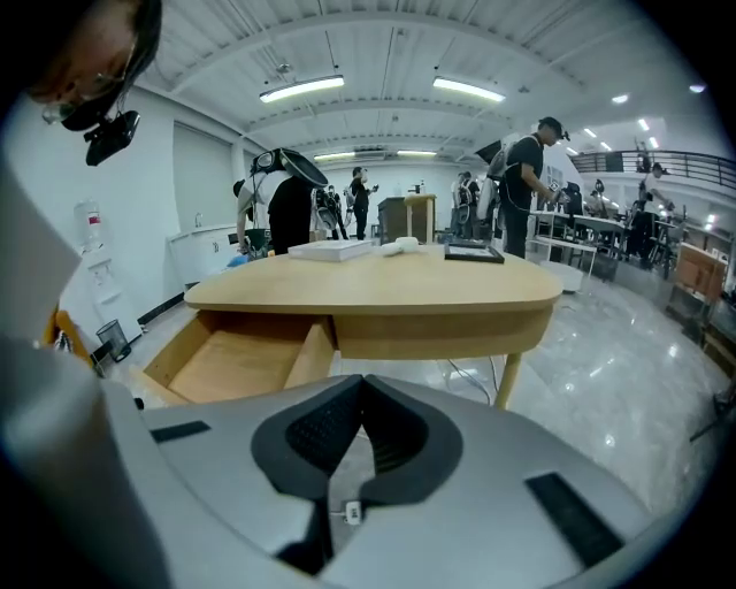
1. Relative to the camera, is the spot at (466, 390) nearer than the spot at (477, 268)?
no
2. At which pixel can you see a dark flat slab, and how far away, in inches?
(474, 254), 15.9 inches
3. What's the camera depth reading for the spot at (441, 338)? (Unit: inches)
Somewhere near 10.4 inches.
